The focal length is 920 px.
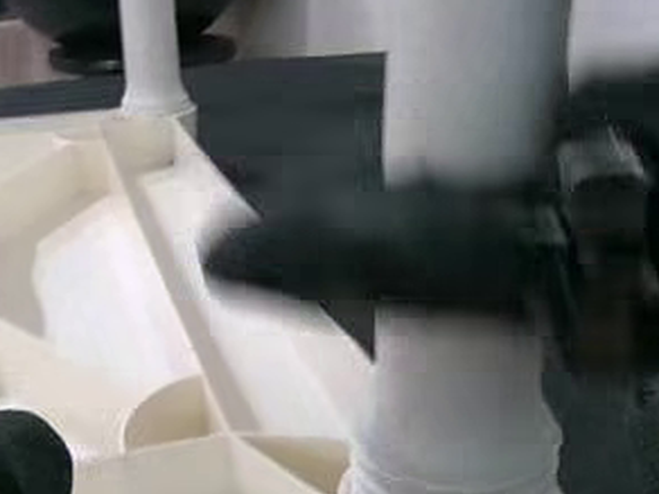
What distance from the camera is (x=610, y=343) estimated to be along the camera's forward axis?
6.58 inches

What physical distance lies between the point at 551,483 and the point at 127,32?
1.585 feet

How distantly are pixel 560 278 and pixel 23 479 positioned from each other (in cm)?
10.8

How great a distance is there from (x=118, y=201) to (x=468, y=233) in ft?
1.205

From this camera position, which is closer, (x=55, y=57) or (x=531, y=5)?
(x=531, y=5)

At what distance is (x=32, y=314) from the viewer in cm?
38.2

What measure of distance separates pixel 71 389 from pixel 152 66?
14.00 inches

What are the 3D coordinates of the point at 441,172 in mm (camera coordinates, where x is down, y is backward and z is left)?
(-14, -175, -21)

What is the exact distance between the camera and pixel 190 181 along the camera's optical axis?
515mm

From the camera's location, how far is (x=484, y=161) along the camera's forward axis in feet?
0.564

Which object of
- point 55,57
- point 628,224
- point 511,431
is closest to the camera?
point 628,224

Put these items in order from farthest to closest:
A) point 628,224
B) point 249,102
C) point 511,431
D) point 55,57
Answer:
point 55,57 > point 249,102 > point 511,431 > point 628,224

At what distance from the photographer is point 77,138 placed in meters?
0.577

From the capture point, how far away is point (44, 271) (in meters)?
0.433

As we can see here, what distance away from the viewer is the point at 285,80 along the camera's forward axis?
0.870m

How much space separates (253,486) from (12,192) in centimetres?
30.9

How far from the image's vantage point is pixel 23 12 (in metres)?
1.156

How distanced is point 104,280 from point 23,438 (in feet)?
1.100

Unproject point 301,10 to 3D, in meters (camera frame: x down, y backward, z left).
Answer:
(-0.286, -1.149, 0.036)

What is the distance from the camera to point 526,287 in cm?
16.6

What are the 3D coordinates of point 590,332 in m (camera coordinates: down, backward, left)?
(0.016, -0.166, -0.047)

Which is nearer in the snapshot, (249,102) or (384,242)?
(384,242)
